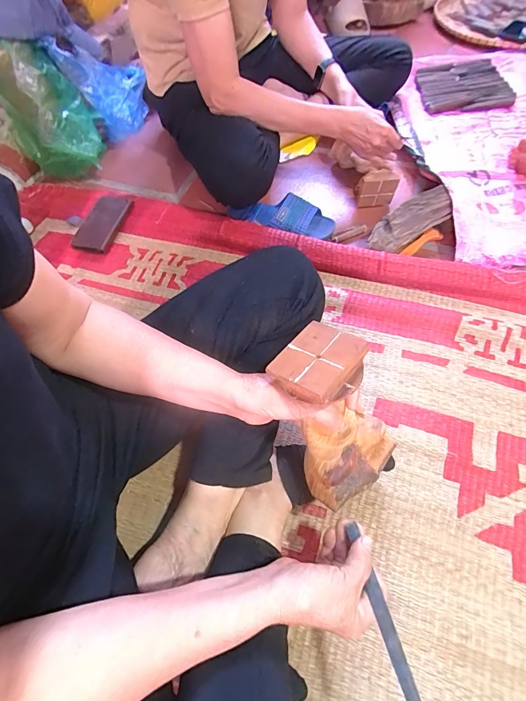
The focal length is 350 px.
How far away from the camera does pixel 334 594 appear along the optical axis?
29.9cm

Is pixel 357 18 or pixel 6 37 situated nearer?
pixel 6 37

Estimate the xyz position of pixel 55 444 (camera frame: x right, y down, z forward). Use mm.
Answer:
(-175, 79, 292)

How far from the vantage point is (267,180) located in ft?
2.013

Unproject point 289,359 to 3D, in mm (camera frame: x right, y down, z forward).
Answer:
(27, 9, 339)

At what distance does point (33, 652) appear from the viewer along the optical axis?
24.7 cm

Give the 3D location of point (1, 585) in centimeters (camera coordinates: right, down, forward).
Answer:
(-18.9, 17.1, 25.0)

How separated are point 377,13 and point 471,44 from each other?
31.8cm

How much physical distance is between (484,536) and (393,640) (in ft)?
0.704

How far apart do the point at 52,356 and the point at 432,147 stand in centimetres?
92.3

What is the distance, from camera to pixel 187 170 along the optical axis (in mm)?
809

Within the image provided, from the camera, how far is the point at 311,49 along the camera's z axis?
2.492 feet

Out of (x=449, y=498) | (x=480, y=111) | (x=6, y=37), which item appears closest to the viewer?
(x=449, y=498)

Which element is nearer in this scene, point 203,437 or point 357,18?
point 203,437

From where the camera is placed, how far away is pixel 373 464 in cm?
39.3

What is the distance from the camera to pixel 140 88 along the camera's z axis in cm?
80.5

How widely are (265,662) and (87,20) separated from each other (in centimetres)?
138.9

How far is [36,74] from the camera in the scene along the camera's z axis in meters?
0.640

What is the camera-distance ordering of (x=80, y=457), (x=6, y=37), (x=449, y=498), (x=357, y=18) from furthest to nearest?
1. (x=357, y=18)
2. (x=6, y=37)
3. (x=449, y=498)
4. (x=80, y=457)

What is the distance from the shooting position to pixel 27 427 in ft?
0.816

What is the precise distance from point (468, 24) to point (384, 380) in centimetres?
128.5

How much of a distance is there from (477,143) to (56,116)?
0.918 meters
